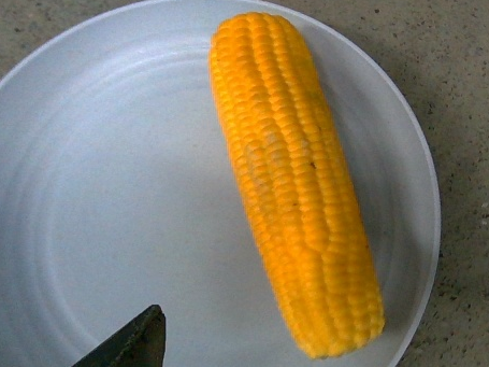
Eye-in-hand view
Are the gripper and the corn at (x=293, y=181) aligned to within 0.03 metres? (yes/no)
yes
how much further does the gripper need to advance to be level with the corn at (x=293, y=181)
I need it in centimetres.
7.7 centimetres in the pointing direction.
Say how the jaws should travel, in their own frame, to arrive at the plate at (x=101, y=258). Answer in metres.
It's 0.106 metres to the left, 0.049 metres down and 0.091 metres forward in the gripper's frame.
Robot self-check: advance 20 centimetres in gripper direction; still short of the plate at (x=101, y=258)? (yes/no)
no
